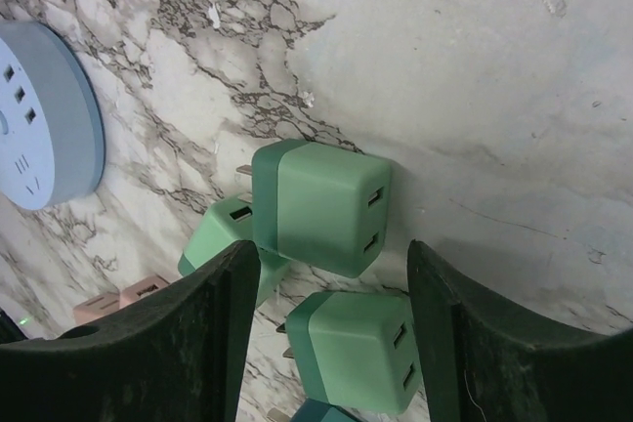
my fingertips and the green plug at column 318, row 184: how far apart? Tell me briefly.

Approximately 25 millimetres.

